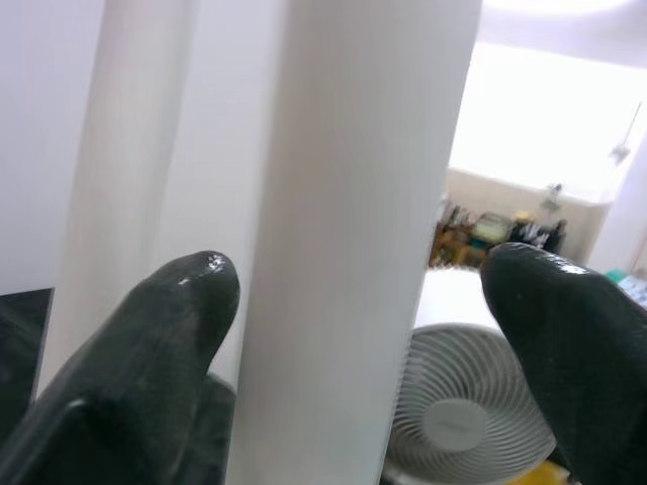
1. In this picture, how far from the camera is the spot at pixel 362,215 in centimeters? Roughly is fine.
9 centimetres or so.
2. What distance separates the spot at pixel 354,189 from the camera in centimeters? Roughly is fine.
Roughly 8 centimetres.
3. Tell me the distance from the viewpoint to the spot at pixel 251,414. In centimeters, please. Roughly is fine.
I'd estimate 10 centimetres.
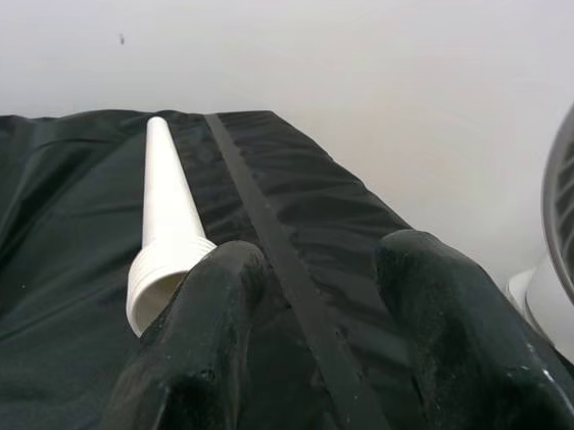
4. In this picture, how far from the camera is the spot at pixel 335,44 in centimeters? Roughly is fine.
56 centimetres or so.
5. What distance separates the spot at pixel 464,359 from the camera in centimeters? Roughly is fine.
Roughly 6 centimetres.
6. Tell me the distance from the viewpoint to the spot at pixel 232,417. In centimeters, please. Roughly is fine.
I'd estimate 7 centimetres.
